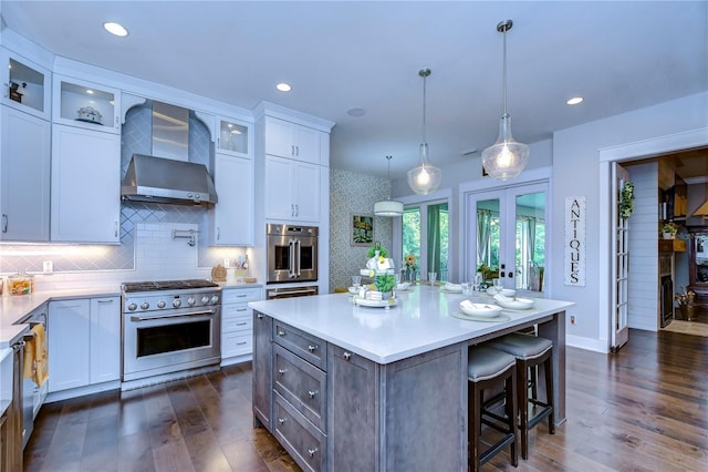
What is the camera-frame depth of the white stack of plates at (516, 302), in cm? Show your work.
Edge pixels: (493, 297), (534, 303)
Real size across the line of sight ≈ 27.7 cm
Apparent size = √((534 - 493)² + (303 - 297)²) = 41 px
Focal length ≈ 330 px
Distance from the camera = focal length · real size / apparent size = 330 · 27.7 / 41 = 223.0 cm
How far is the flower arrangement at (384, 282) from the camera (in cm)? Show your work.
Edge pixels: (373, 282), (396, 282)
Real size across the line of sight ≈ 15.9 cm
Apparent size = 396 - 373 = 23 px
Distance from the camera = focal length · real size / apparent size = 330 · 15.9 / 23 = 228.1 cm
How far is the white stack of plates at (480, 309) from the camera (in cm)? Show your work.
Edge pixels: (459, 307), (501, 313)
Real size across the line of sight ≈ 24.3 cm
Apparent size = √((501 - 459)² + (313 - 307)²) = 42 px
Distance from the camera = focal length · real size / apparent size = 330 · 24.3 / 42 = 190.9 cm
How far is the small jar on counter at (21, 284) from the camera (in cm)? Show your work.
Edge pixels: (6, 283), (33, 283)
Real size across the line of sight ≈ 23.5 cm
Apparent size = 33 - 6 = 27 px
Distance from the camera = focal length · real size / apparent size = 330 · 23.5 / 27 = 287.2 cm
